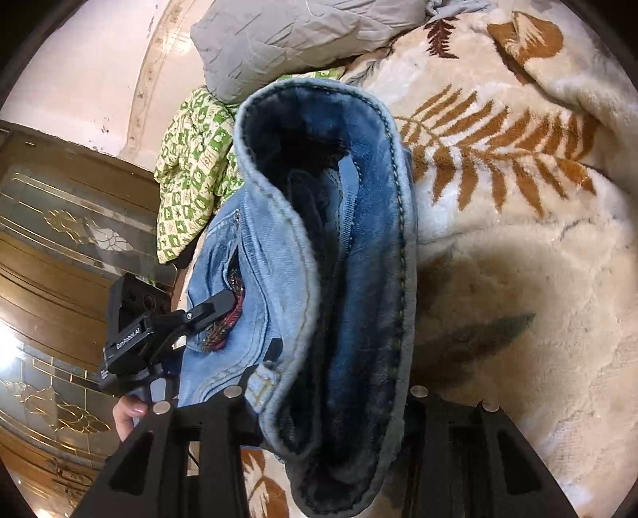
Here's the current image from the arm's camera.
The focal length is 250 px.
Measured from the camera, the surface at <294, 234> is 0.078 meters away.
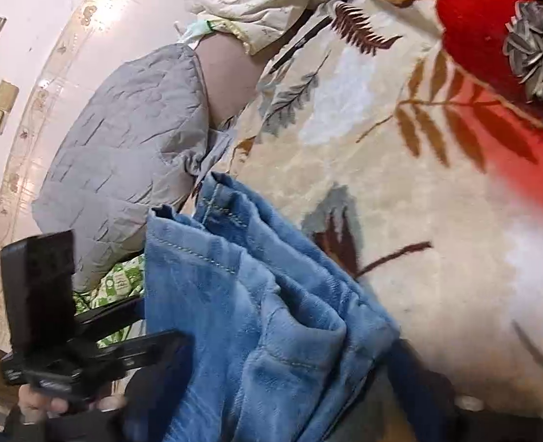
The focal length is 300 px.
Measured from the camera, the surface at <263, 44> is 0.527 meters away.
